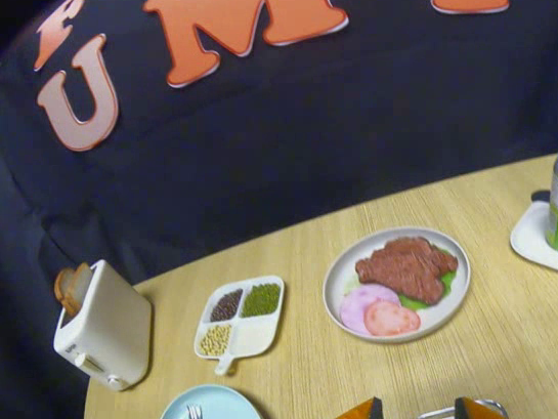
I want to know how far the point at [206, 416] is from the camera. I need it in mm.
Around 377 mm.
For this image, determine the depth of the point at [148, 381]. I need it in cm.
About 50.9 cm.
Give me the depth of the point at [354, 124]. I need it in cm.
It's 61.0 cm away.
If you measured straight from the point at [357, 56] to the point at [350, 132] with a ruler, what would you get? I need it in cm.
I get 17.0 cm.
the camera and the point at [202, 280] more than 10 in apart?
Yes.
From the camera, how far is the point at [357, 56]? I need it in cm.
Looks like 53.0 cm.
